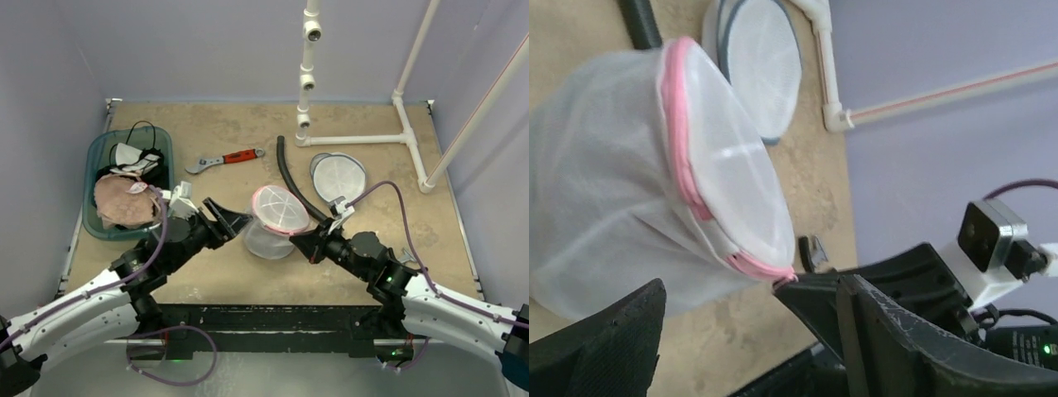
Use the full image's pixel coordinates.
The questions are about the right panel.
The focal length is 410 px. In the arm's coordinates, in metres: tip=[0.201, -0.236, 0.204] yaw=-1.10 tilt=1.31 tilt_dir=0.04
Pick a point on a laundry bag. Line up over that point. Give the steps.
Laundry bag: at (617, 193)
Spot straight below the gripper: (544, 294)
Error right in the image ≈ 0.004 m
Error up in the image ≈ 0.051 m
Image right, in the arm's axes = (cos(yaw), sin(yaw)) = (cos(-1.10), sin(-1.10)) = (0.454, -0.891)
Image up, in the arm's axes = (-sin(yaw), cos(yaw)) = (0.891, 0.454)
Move = error right × image right + error up × image up = 0.004 × (0.454, -0.891) + 0.051 × (0.891, 0.454) = (0.047, 0.020) m
New position = tip + move = (0.201, -0.236) + (0.047, 0.020) = (0.248, -0.216) m
Length of the move = √(0.047² + 0.020²) = 0.051 m
Lined up already (within 0.02 m)? 0.051 ≥ 0.02, so no
